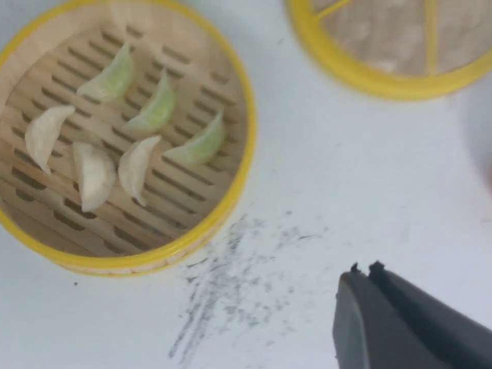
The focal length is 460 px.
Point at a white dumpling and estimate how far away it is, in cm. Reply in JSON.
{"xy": [43, 131], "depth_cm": 38.0}
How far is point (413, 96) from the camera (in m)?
0.402
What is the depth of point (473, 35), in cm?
40.4
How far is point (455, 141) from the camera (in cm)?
41.5
